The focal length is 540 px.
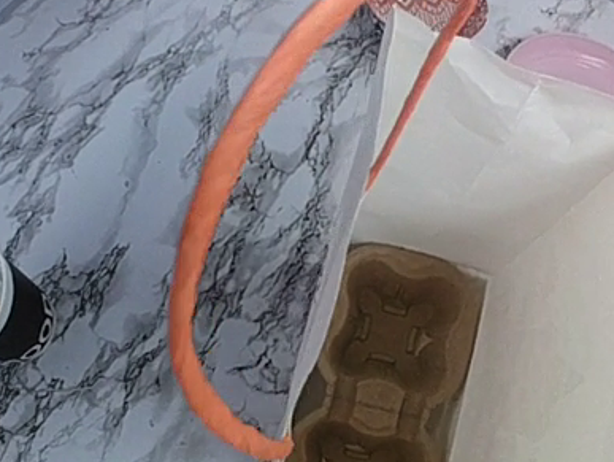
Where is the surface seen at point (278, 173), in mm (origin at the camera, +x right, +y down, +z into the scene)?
(-24, -48, 445)

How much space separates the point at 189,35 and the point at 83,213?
0.206 m

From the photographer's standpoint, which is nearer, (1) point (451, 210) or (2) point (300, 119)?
(1) point (451, 210)

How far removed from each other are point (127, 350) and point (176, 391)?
0.167ft

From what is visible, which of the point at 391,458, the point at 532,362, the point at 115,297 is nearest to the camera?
the point at 532,362

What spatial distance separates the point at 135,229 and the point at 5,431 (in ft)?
0.657

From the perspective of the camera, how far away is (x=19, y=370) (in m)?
0.381

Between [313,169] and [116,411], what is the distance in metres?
0.252

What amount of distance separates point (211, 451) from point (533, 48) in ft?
1.531

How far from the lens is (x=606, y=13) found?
1.748ft

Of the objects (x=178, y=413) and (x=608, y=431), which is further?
(x=178, y=413)

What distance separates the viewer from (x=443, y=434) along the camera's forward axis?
32.8cm

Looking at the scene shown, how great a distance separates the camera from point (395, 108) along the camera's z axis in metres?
0.188

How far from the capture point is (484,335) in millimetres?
335

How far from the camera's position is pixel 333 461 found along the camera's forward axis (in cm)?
34.2

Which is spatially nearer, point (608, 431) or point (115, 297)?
point (608, 431)

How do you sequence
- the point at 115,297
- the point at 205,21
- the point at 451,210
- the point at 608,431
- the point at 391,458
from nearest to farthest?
1. the point at 608,431
2. the point at 451,210
3. the point at 391,458
4. the point at 115,297
5. the point at 205,21

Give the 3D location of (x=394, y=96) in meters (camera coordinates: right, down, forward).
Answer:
(0.031, -0.047, 0.183)

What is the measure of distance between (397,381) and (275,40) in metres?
0.335

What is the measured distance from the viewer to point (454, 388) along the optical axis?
0.337m

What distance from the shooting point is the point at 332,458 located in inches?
13.48

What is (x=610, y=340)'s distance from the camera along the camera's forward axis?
18.3 centimetres

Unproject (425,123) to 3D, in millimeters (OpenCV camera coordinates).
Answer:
(48, -44, 211)
